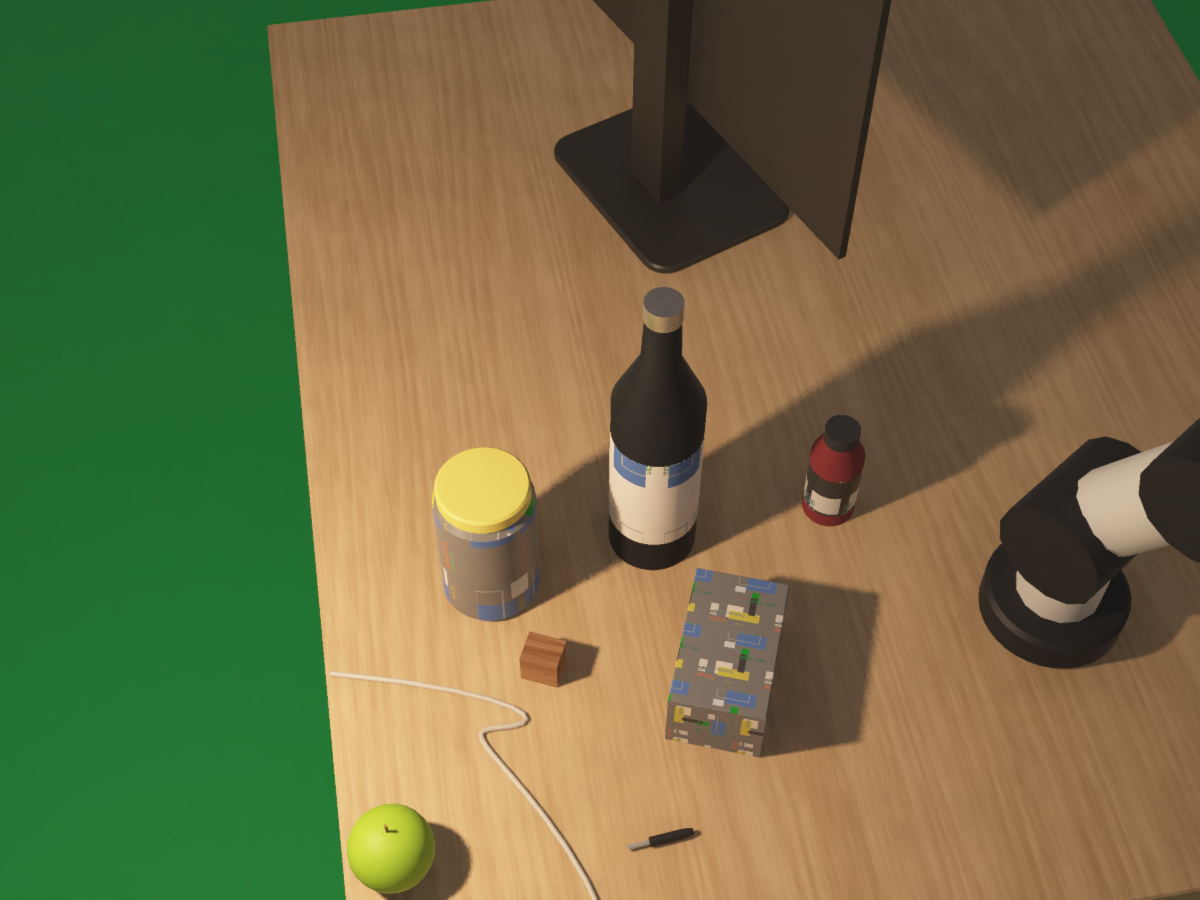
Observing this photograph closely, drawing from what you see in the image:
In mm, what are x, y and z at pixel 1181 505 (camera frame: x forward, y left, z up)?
(1121, -396, -38)

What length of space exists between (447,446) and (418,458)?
29 mm

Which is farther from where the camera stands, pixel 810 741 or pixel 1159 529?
pixel 810 741

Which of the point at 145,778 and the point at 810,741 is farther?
the point at 145,778

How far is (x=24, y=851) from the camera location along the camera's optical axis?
2.202 m

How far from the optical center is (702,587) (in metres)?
1.330

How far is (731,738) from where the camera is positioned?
51.01 inches

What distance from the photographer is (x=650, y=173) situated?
165.9cm

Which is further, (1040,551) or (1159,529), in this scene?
(1040,551)

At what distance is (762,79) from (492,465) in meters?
0.426

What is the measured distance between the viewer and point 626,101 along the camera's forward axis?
5.831 ft

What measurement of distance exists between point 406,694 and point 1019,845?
0.498m

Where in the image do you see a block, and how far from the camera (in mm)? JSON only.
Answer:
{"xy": [543, 659], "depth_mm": 1327}

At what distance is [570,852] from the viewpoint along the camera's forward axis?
1.258m

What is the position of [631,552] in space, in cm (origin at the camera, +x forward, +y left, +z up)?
(140.4, -2.7, -8.7)

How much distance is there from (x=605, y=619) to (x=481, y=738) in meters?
0.151

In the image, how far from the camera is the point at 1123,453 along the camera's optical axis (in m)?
1.274

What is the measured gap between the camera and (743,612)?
1.316 meters
